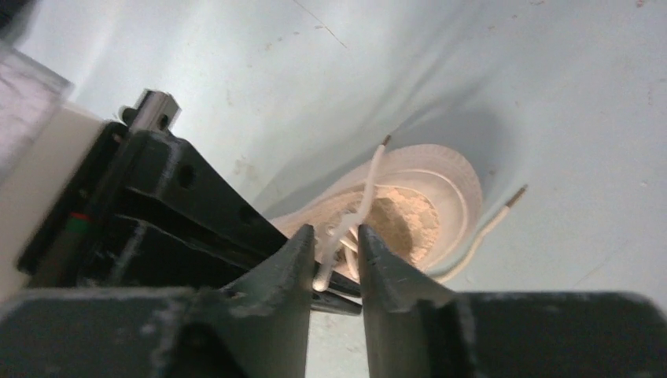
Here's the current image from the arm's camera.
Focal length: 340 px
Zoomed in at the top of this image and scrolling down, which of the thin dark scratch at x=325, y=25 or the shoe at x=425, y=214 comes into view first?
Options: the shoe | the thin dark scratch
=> the thin dark scratch
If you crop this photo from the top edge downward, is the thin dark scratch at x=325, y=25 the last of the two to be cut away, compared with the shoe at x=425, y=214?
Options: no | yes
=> no
